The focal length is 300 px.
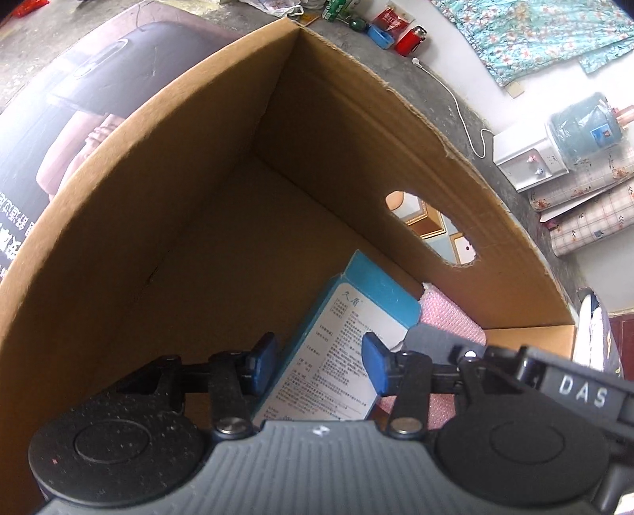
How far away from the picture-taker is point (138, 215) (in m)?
0.095

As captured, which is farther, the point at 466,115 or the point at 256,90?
the point at 466,115

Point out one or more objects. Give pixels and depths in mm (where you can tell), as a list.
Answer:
- water dispenser (555, 146)
- brown cardboard carton (166, 206): 118 mm

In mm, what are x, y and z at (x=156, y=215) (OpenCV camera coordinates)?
(-70, -24, 113)

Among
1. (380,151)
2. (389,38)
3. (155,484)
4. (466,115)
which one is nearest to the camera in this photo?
(155,484)

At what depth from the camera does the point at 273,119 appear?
0.159m

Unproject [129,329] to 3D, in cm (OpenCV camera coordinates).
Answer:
(-11.4, 3.5, 14.9)

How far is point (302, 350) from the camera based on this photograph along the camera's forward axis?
0.169 m

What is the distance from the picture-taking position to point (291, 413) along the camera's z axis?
0.520ft

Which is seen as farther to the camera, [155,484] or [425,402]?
[425,402]

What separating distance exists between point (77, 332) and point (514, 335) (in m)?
0.305

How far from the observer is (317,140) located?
0.160 m

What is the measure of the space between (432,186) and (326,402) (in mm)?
141

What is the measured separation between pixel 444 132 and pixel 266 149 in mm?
1254

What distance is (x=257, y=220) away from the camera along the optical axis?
0.197 meters

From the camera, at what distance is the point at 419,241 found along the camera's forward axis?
19.7 centimetres

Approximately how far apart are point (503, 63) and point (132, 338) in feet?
5.502

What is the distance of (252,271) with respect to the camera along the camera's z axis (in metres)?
0.191
